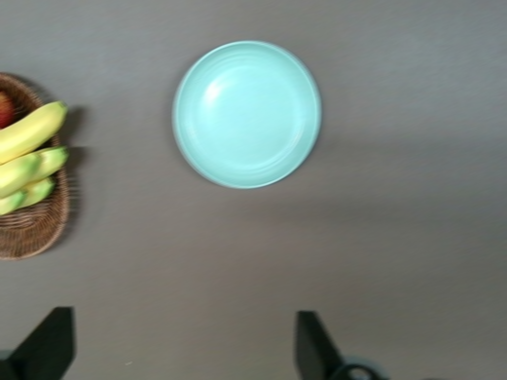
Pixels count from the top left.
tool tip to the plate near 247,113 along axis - 0.384 metres
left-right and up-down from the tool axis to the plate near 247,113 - Right: 0.064 metres and up: 0.136 metres
